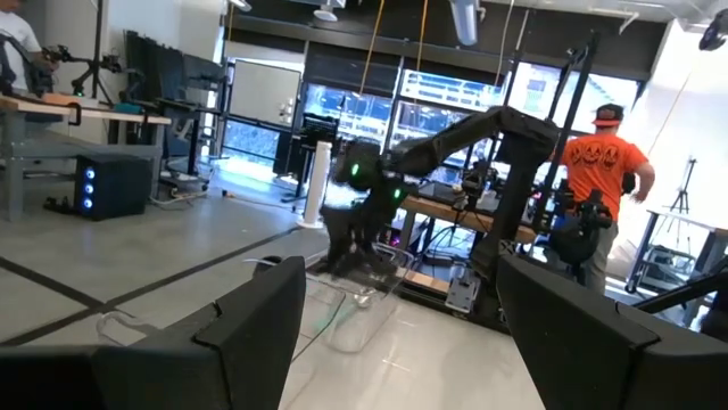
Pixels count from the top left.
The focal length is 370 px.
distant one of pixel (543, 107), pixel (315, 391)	pixel (543, 107)
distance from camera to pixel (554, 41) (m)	4.22
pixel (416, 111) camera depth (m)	4.46
